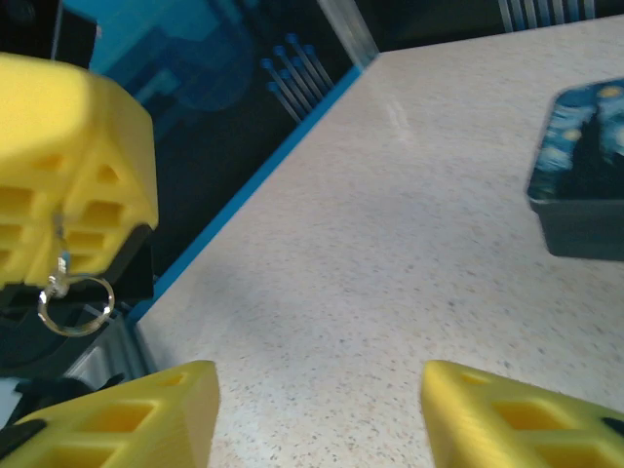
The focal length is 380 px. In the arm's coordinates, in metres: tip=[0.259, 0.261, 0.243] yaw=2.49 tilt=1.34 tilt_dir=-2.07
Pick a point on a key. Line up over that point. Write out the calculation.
Key: pixel (60, 255)
Where the gripper would land: below the picture
Gap right in the picture ≈ -0.050 m
Gap up in the picture ≈ 0.026 m
Picture right, in the arm's axes = (cos(yaw), sin(yaw)) = (cos(2.49), sin(2.49)) = (-0.795, 0.606)
Picture up, in the arm's axes = (-sin(yaw), cos(yaw)) = (-0.606, -0.795)
Move = gap right × picture right + gap up × picture up = -0.050 × (-0.795, 0.606) + 0.026 × (-0.606, -0.795) = (0.024, -0.051) m
Target = tip + move = (0.259, 0.261) + (0.024, -0.051) = (0.283, 0.210) m
Length of the move = √(0.024² + (-0.051)²) = 0.056 m
Already lined up (within 0.02 m)? 0.056 ≥ 0.02, so no
